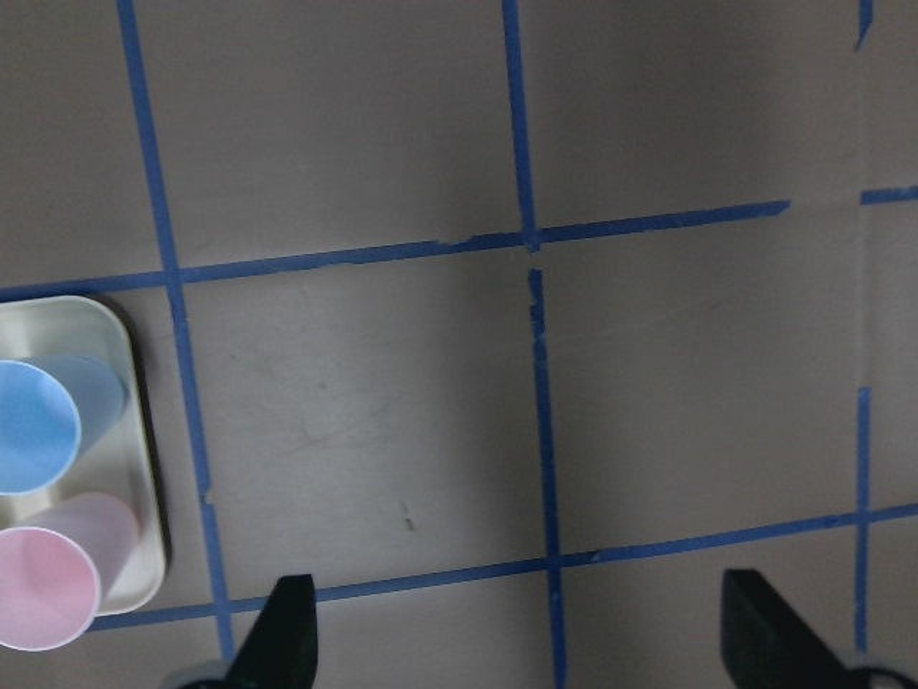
(1) On which side, left or right, of the fingers is the cup @ (65,556)?
Solution: left
(2) Looking down the gripper's axis, how far ahead of the tips is the cup @ (65,556), in cm?
Solution: roughly 24.1 cm
